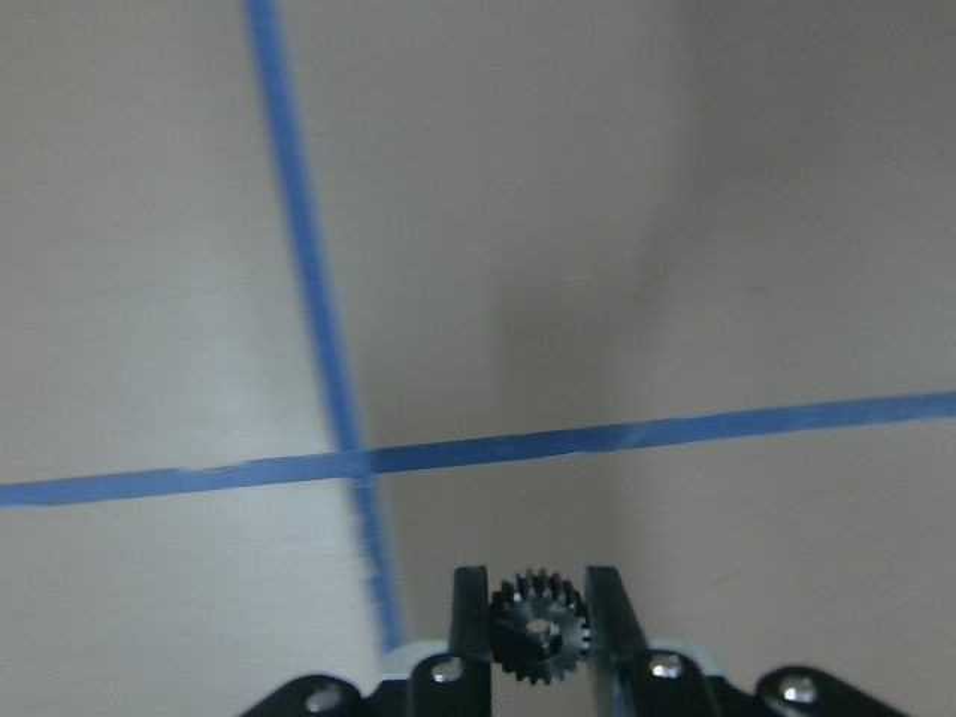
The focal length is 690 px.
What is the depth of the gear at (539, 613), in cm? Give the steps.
True span ≈ 2.2 cm
Edge pixels: (539, 571), (539, 678)
Apparent span = 678 - 571 = 107 px
Depth = focal length * true span / apparent span = 690 * 2.2 / 107 = 14.2 cm
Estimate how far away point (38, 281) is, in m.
0.244
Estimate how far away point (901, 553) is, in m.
0.265
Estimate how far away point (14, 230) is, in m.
0.240
